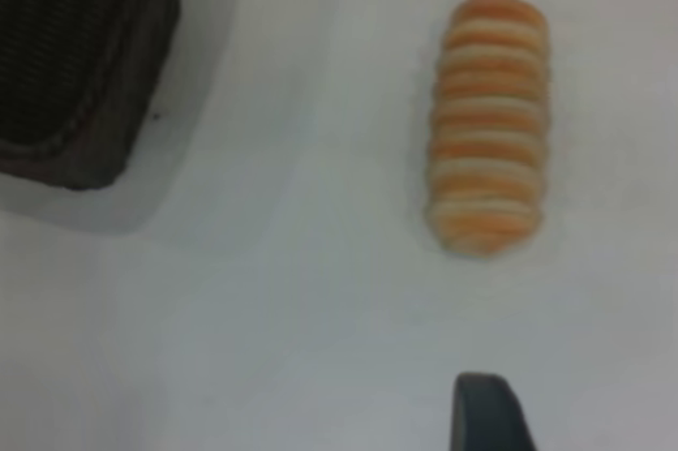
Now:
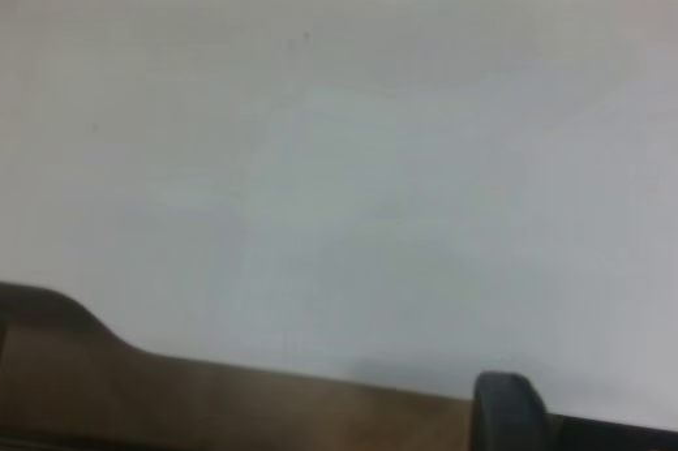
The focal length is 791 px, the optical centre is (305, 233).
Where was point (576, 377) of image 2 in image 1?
out of view
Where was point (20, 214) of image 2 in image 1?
out of view
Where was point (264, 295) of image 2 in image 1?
out of view
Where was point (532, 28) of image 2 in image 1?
[643, 321]
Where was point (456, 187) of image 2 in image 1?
out of view
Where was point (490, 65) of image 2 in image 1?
[599, 358]
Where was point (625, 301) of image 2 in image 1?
out of view
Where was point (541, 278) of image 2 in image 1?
out of view
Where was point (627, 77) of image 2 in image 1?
out of view
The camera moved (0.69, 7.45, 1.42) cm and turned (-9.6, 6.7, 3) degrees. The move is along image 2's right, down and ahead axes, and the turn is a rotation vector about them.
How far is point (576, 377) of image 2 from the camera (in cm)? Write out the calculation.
Same point in image 1: out of view, so can't triangulate
Depth ≈ 39.1 cm
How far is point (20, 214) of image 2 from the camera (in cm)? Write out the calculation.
Same point in image 1: out of view, so can't triangulate
Depth ≈ 40.9 cm
